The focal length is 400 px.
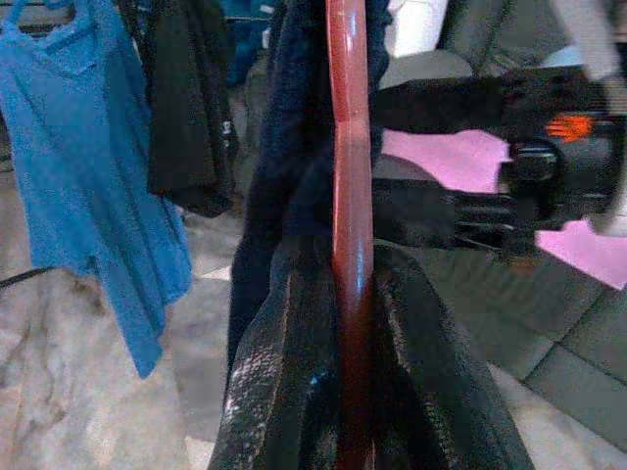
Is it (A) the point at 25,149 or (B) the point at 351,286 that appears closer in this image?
(B) the point at 351,286

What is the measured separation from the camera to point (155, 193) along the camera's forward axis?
0.622 meters

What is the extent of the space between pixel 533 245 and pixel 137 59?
76.7cm

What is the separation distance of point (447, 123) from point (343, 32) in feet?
0.362

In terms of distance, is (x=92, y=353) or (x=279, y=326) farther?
(x=92, y=353)

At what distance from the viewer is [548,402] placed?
87.8 centimetres

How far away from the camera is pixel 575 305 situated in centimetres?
70.7

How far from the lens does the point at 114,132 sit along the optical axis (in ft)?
2.109

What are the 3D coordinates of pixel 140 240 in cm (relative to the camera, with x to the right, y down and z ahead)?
(-33.9, 1.1, 75.6)

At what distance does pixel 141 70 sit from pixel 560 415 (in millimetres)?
1118

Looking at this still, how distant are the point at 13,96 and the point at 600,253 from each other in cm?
89.0

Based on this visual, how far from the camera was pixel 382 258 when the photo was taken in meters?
0.079

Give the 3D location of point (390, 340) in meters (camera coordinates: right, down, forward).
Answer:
(0.011, 0.017, 0.062)

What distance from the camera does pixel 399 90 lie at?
7.28 inches

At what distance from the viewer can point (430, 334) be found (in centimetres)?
6.3

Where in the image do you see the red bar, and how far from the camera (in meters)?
(350,195), 0.081 meters

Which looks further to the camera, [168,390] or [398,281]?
[168,390]

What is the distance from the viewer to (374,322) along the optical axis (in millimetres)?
72
